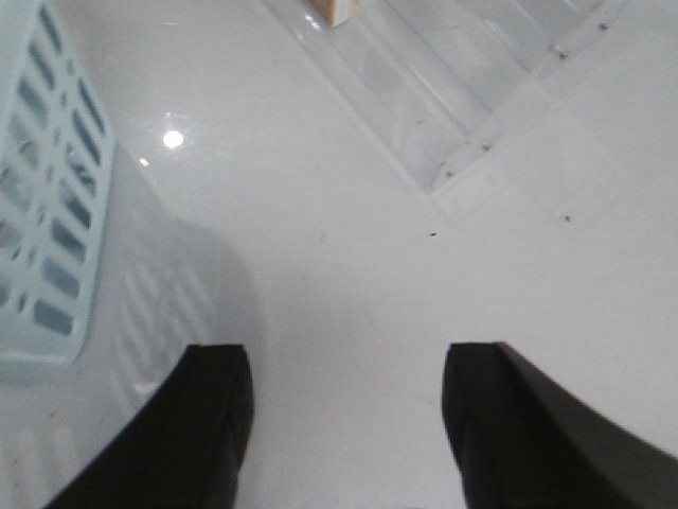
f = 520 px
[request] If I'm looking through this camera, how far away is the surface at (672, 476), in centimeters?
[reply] 6.9 cm.
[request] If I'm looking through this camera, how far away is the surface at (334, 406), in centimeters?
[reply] 30.1 cm.
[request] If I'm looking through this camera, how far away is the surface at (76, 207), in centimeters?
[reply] 27.9 cm.
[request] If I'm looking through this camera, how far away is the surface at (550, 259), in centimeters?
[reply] 33.4 cm.
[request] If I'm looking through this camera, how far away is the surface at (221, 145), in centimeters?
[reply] 35.1 cm.
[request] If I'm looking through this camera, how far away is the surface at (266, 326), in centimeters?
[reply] 31.4 cm.
